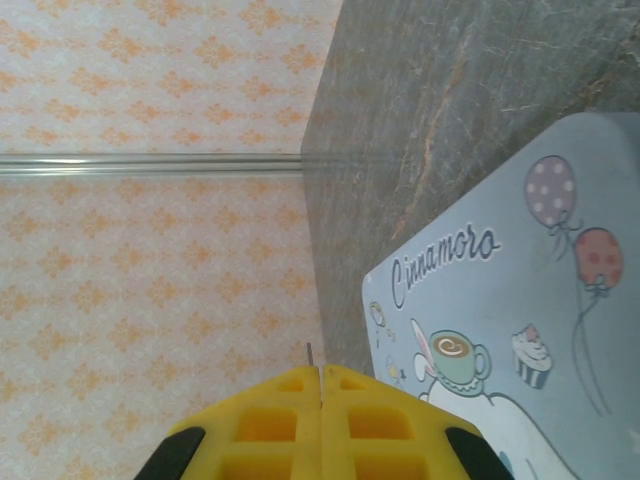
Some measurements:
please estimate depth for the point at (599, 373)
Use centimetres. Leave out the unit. 8.4
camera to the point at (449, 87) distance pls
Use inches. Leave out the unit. 10.5
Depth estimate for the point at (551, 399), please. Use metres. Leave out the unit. 0.097
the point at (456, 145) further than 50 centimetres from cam No.
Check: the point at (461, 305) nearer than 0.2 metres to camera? Yes.
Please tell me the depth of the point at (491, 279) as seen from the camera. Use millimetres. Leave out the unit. 117
